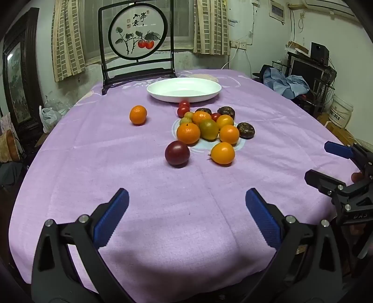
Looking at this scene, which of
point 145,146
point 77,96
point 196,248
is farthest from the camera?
point 77,96

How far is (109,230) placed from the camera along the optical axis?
2.70 inches

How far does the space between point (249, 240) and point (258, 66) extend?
1704 mm

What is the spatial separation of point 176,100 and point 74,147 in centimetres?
29.2

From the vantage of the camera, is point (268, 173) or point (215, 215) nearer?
point (215, 215)

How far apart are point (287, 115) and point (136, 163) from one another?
1.487ft

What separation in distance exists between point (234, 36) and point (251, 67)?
1.333 feet

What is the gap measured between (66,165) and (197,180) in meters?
0.263

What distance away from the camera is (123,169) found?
0.713 feet

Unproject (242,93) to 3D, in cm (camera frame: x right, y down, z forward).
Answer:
(21.6, -21.2, 49.3)

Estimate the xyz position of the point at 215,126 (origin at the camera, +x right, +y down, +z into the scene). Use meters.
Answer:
(0.056, -0.042, 0.265)

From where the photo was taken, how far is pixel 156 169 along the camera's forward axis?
22.0 cm

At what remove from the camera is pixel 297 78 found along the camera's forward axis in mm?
967

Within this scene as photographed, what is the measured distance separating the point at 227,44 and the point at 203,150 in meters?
1.190

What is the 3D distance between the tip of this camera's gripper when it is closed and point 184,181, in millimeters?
73

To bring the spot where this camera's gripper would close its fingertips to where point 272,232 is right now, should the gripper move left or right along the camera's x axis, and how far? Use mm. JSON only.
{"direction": "right", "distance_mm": 49}

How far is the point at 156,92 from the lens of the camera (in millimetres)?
473

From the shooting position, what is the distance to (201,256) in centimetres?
11.6

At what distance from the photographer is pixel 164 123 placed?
325 mm

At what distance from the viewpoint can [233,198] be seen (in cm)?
17.5

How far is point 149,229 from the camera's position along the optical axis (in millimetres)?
144

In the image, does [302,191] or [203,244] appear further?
[302,191]

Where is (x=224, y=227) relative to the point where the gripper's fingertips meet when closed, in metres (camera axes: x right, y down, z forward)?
(0.044, 0.056, 0.012)

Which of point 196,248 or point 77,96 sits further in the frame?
point 77,96

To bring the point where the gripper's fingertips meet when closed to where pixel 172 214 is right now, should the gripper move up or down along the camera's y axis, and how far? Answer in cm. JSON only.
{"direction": "down", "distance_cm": 4.6}

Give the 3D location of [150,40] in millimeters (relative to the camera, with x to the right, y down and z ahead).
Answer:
(-158, -476, 489)

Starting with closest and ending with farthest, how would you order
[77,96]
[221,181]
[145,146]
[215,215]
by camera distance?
[215,215] → [221,181] → [145,146] → [77,96]
